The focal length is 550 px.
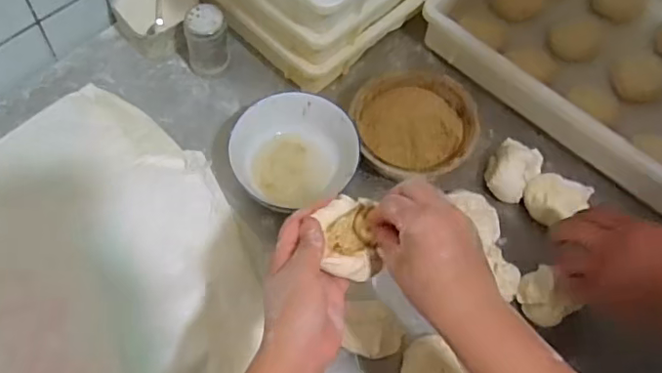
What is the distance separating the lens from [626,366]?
613mm

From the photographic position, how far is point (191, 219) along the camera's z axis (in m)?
0.620

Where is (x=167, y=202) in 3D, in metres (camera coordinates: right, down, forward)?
(-0.193, 0.019, 0.622)

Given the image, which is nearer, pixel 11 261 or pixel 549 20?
pixel 11 261

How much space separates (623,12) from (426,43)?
0.947ft

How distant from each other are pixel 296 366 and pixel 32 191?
442 millimetres

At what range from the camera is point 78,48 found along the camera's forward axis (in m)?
0.747

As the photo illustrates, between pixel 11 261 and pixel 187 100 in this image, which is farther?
pixel 187 100

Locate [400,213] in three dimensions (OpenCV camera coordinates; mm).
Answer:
(47, 20, 413)

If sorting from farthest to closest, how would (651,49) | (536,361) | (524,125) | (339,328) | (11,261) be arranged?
(651,49) → (524,125) → (11,261) → (339,328) → (536,361)

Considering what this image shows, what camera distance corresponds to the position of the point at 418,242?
0.397 meters

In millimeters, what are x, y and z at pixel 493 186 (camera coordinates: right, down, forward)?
(180, 2, 676)

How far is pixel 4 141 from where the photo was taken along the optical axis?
64.7 centimetres

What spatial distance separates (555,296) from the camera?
60.3 centimetres

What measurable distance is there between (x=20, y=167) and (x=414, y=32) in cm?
55.1

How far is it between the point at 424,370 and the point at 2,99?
626 millimetres

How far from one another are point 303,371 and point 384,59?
503 millimetres

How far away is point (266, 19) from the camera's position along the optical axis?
0.674m

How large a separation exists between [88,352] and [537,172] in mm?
531

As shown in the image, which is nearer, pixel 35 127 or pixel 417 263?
pixel 417 263

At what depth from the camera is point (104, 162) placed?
629 millimetres

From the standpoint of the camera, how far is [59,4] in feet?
2.239

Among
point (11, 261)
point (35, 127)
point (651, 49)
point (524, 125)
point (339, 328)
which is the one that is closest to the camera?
point (339, 328)
